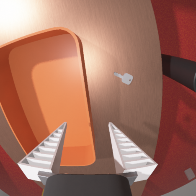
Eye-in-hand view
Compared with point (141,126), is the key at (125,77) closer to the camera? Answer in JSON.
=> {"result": true}
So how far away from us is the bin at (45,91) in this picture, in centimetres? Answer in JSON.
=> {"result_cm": 25.9}
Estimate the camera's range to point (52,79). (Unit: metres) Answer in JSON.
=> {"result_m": 0.248}
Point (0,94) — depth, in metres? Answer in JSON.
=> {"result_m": 0.192}
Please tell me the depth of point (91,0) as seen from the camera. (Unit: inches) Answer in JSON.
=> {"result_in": 7.2}
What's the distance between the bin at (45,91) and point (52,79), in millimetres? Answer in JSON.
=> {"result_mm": 36}
